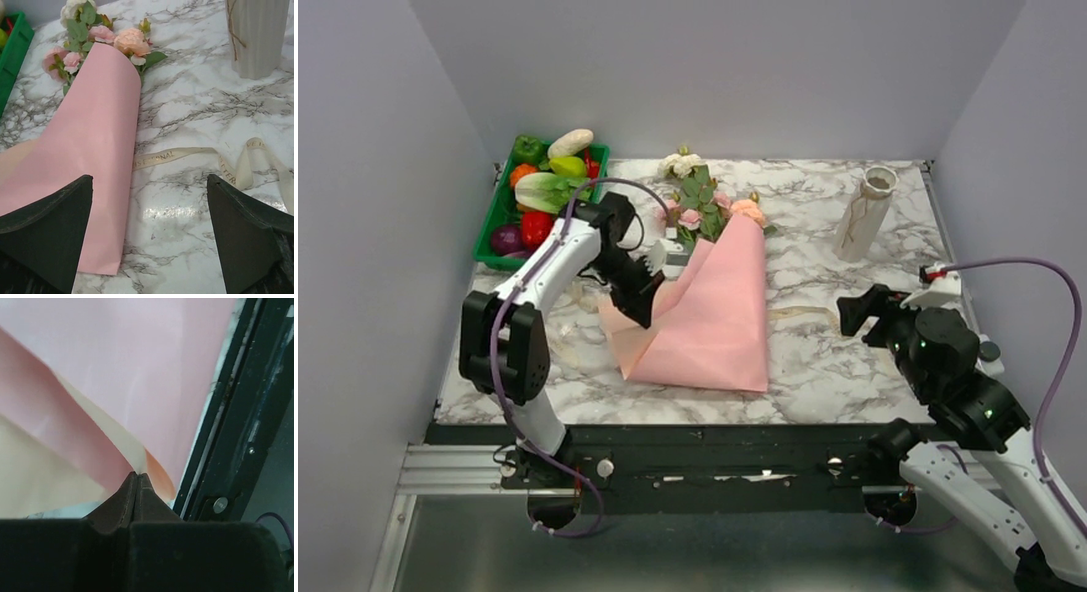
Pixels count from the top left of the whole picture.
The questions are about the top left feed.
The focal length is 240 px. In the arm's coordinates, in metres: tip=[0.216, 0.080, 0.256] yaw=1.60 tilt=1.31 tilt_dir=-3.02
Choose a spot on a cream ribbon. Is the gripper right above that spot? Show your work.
Cream ribbon: at (248, 166)
Spot straight below the gripper: (208, 224)
Error right in the picture ≈ 0.069 m
Error up in the picture ≈ 0.079 m
Picture right, in the arm's axes = (cos(yaw), sin(yaw)) = (cos(1.60), sin(1.60)) = (-0.029, 1.000)
Picture up, in the arm's axes = (-sin(yaw), cos(yaw)) = (-1.000, -0.029)
Move = error right × picture right + error up × picture up = 0.069 × (-0.029, 1.000) + 0.079 × (-1.000, -0.029) = (-0.081, 0.067) m
Goal = tip + move = (0.216, 0.080) + (-0.081, 0.067) = (0.135, 0.147) m
Length of the move = √((-0.081)² + 0.067²) = 0.105 m
Lined up (within 0.02 m)? 0.105 ≥ 0.02, so no
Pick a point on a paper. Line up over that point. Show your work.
Paper: at (90, 154)
Spot straight below the gripper: (208, 224)
Error right in the picture ≈ -0.166 m
Error up in the picture ≈ 0.108 m
Picture right, in the arm's axes = (cos(yaw), sin(yaw)) = (cos(1.60), sin(1.60)) = (-0.029, 1.000)
Picture up, in the arm's axes = (-sin(yaw), cos(yaw)) = (-1.000, -0.029)
Move = error right × picture right + error up × picture up = -0.166 × (-0.029, 1.000) + 0.108 × (-1.000, -0.029) = (-0.103, -0.169) m
Goal = tip + move = (0.216, 0.080) + (-0.103, -0.169) = (0.113, -0.089) m
Length of the move = √((-0.103)² + (-0.169)²) = 0.198 m
Lined up already (within 0.02 m)? 0.198 ≥ 0.02, so no
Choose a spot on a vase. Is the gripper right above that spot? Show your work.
Vase: at (258, 37)
Spot straight below the gripper: (208, 224)
Error right in the picture ≈ 0.108 m
Error up in the picture ≈ 0.237 m
Picture right, in the arm's axes = (cos(yaw), sin(yaw)) = (cos(1.60), sin(1.60)) = (-0.029, 1.000)
Picture up, in the arm's axes = (-sin(yaw), cos(yaw)) = (-1.000, -0.029)
Move = error right × picture right + error up × picture up = 0.108 × (-0.029, 1.000) + 0.237 × (-1.000, -0.029) = (-0.240, 0.101) m
Goal = tip + move = (0.216, 0.080) + (-0.240, 0.101) = (-0.024, 0.181) m
Length of the move = √((-0.240)² + 0.101²) = 0.260 m
Lined up (within 0.02 m)? 0.260 ≥ 0.02, so no
